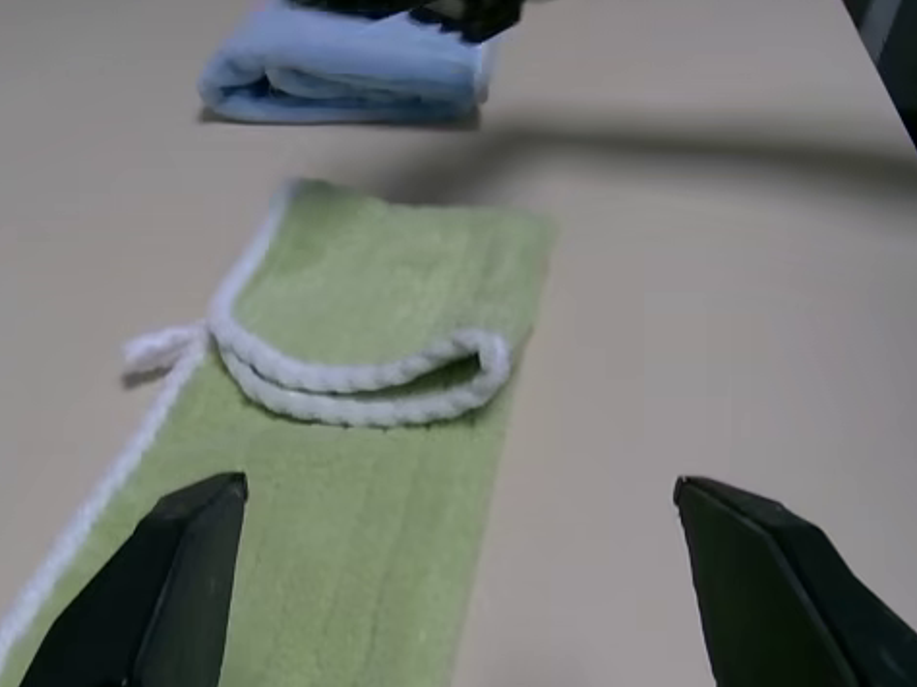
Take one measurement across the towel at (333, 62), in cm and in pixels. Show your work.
True span ~ 16.8 cm
Edge pixels: (214, 56), (489, 70)
Span in pixels = sqrt((489 - 214)**2 + (70 - 56)**2) = 275 px
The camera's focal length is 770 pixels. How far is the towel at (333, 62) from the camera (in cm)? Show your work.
Depth = focal length * true span / span in pixels = 770 * 16.8 / 275 = 47.0 cm
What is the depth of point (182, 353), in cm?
30.0
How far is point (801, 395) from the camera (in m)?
0.28
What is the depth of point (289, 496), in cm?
23.8
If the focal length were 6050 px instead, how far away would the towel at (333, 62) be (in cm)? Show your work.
Depth = focal length * true span / span in pixels = 6050 * 16.8 / 275 = 369.6 cm
